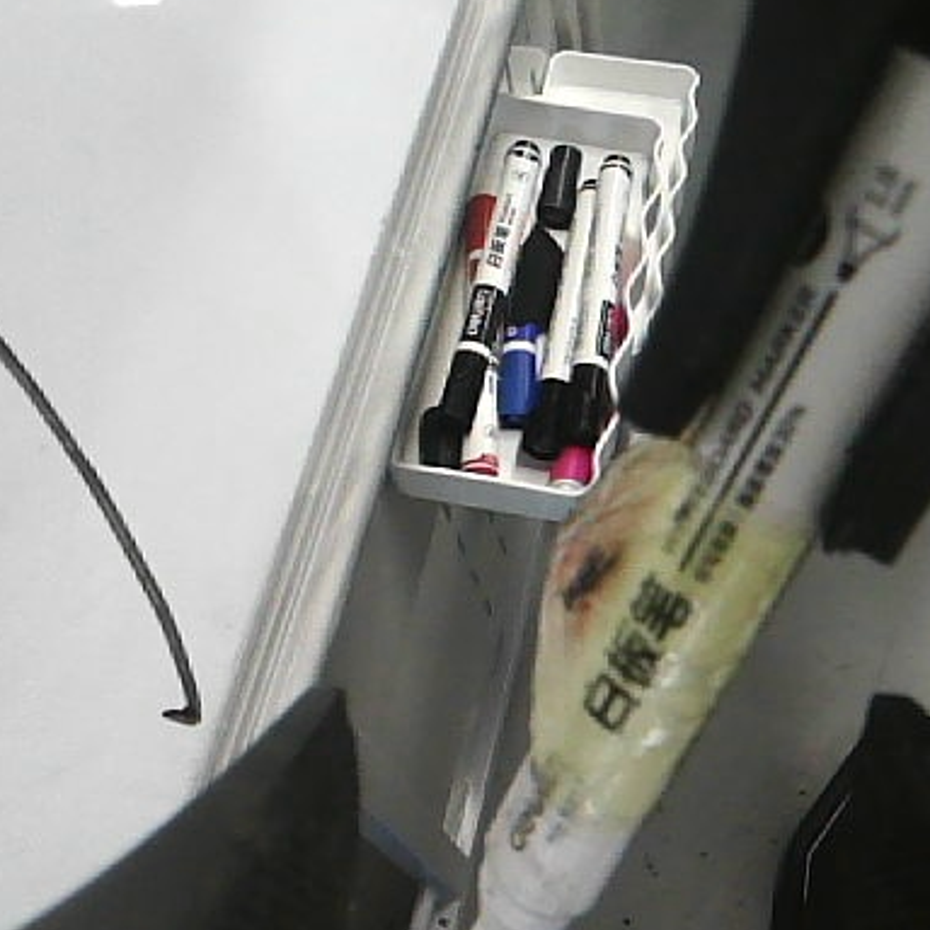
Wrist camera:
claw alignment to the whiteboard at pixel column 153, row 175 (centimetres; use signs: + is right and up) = -10.3, +3.0
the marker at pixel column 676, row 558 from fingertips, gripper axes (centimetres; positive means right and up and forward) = +0.8, +2.0, +0.7
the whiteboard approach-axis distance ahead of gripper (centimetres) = 19.1
